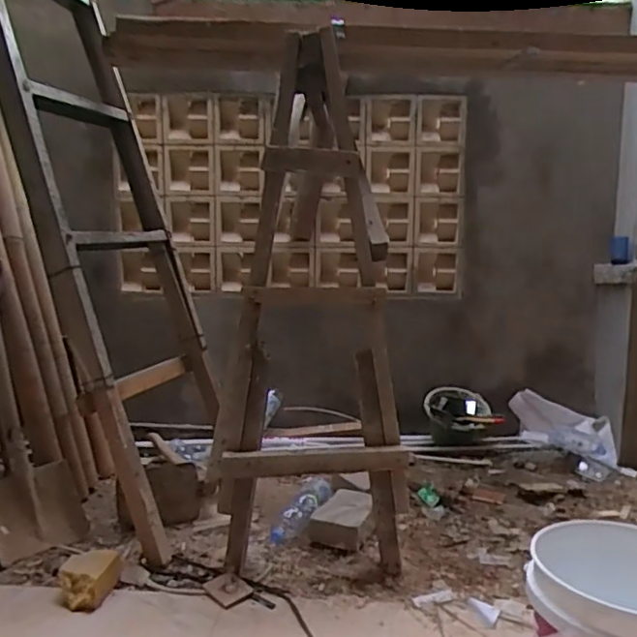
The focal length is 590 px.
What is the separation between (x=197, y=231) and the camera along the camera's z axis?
252.4 centimetres

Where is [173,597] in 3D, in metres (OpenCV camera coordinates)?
(-0.339, 0.654, 1.389)

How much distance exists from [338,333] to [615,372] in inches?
41.13

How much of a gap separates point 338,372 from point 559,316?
95.0 cm

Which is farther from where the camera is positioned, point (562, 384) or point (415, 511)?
point (562, 384)

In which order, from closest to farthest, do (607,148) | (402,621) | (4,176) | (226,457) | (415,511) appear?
(402,621)
(226,457)
(415,511)
(4,176)
(607,148)

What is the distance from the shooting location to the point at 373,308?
1454 mm

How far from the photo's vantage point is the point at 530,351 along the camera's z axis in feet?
8.14

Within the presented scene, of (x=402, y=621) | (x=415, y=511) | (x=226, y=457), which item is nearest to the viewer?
(x=402, y=621)

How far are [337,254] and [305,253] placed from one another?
134 millimetres

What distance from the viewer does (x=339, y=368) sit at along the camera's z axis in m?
2.38

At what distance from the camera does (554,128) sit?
7.866ft

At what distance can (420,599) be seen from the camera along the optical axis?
4.528 feet

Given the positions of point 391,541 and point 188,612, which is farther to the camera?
point 391,541

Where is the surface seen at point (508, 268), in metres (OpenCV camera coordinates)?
(0.780, -0.204, 2.431)

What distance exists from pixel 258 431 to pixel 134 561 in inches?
18.73

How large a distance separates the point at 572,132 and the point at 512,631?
1.92 meters

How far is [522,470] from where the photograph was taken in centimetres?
205.1

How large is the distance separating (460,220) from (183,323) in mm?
1202

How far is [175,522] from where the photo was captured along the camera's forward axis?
1689 millimetres

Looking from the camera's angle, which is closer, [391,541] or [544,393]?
[391,541]

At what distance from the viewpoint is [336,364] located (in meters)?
2.38

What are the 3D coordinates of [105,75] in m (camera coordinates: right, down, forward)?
(-0.795, -0.906, 2.207)
